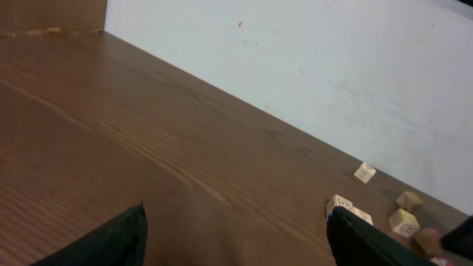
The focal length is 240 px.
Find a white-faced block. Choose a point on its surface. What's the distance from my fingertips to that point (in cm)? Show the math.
Where the fingertips would meet: at (235, 218), depth ≈ 9.5 cm
White-faced block: at (403, 221), depth ≈ 41.0 cm
Ahead = object depth - fingertip depth = 41.0 - 9.5 = 31.5 cm
Right of the fingertips ≈ 28.5 cm
Down from the fingertips ≈ 11.8 cm
Distance = √(ahead² + right² + down²) = √(31.5² + 28.5² + 11.8²) = 44.1 cm
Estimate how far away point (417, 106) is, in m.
0.52
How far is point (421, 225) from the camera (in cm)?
46.8
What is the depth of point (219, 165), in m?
0.39
